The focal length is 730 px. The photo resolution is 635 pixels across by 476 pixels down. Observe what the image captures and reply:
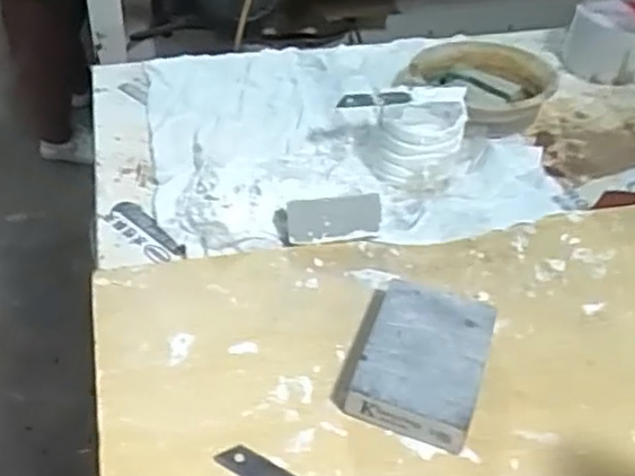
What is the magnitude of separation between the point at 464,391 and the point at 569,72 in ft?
1.509

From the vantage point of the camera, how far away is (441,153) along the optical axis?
23.85 inches

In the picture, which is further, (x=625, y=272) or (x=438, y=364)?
(x=625, y=272)

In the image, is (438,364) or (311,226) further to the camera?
(311,226)

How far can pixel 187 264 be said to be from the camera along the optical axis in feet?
1.723

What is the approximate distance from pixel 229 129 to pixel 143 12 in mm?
1051

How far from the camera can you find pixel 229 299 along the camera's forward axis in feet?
1.646

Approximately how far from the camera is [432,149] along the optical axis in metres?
0.600

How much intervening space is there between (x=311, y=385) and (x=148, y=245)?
0.613 feet

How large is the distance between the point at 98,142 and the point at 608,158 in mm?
453

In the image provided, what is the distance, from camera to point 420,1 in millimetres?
1616

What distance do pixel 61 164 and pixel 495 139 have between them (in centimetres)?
171.8

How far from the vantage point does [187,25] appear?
1.403 m

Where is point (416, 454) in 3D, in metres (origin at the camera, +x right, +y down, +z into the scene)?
(0.056, 0.124, 0.427)

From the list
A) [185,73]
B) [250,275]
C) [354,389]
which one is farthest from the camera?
[185,73]

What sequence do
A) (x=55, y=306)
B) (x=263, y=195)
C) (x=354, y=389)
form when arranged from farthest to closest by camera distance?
1. (x=55, y=306)
2. (x=263, y=195)
3. (x=354, y=389)

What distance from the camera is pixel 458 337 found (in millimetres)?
463

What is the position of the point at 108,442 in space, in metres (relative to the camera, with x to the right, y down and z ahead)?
(-0.119, 0.118, 0.407)

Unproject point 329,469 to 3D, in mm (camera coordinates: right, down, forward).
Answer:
(7, 130, 413)

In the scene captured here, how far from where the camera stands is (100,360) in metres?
0.455

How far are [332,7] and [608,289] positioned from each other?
1056 millimetres

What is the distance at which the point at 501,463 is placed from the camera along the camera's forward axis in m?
0.426

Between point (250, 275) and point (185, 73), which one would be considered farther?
point (185, 73)
